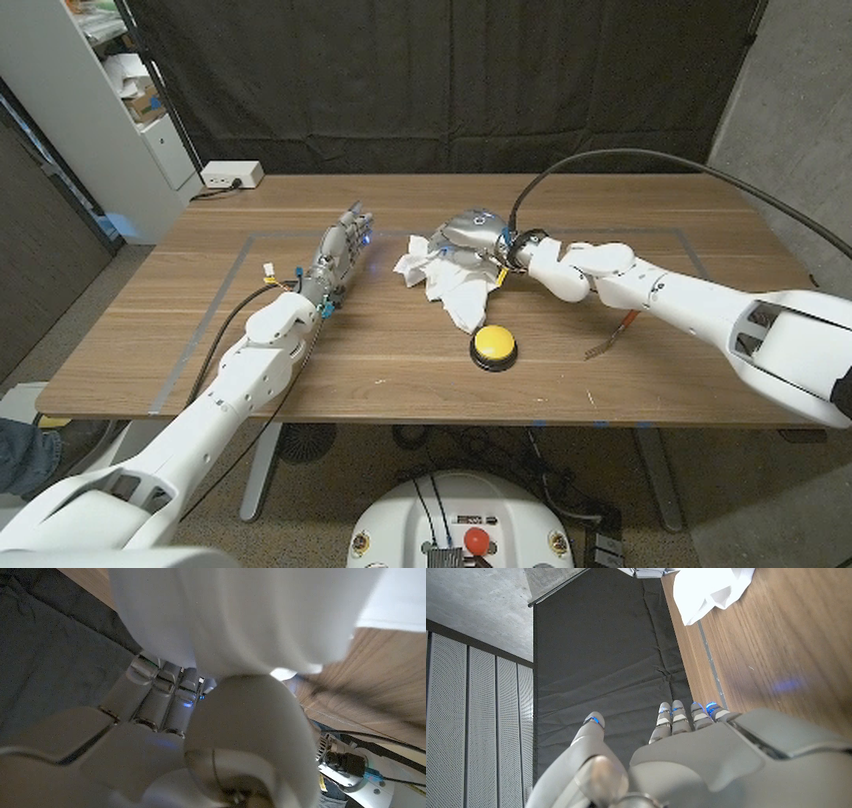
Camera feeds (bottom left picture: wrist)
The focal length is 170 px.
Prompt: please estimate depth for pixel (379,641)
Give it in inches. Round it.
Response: I'd estimate 6 in.

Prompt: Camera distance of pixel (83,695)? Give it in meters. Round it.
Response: About 0.55 m.

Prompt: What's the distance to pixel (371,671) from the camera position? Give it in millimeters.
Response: I'd say 189 mm.

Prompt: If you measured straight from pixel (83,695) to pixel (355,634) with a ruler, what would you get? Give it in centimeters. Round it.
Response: Roughly 68 cm in a straight line.

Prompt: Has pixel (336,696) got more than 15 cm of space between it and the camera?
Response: Yep

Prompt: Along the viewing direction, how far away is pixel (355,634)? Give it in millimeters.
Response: About 146 mm from the camera.

